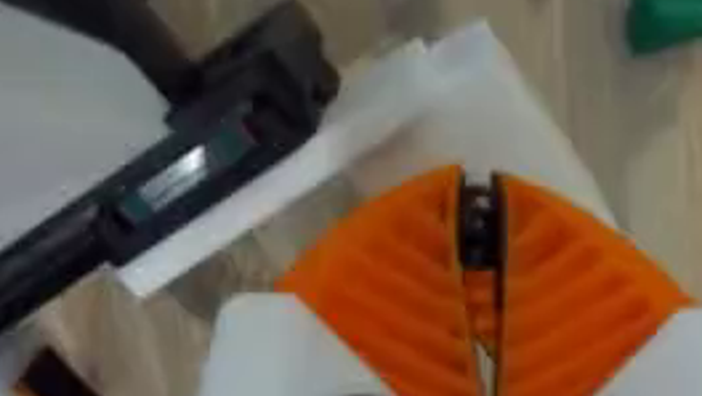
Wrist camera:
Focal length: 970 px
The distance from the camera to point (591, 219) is 6.8 in.
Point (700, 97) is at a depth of 14.5 in.
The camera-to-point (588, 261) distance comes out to 6.5 in.
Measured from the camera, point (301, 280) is 6.6 in away.
